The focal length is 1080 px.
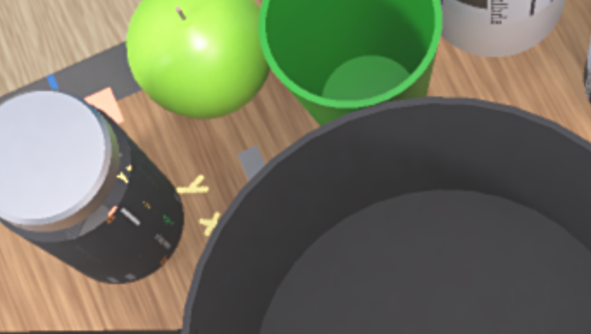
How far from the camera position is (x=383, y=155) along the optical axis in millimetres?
483

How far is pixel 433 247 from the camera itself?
52.9 centimetres

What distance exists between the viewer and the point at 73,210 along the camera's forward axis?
17.62 inches

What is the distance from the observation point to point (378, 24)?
538mm

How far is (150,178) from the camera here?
0.499 metres

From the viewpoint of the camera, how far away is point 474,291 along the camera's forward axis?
20.43 inches

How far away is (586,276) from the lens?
1.681 ft
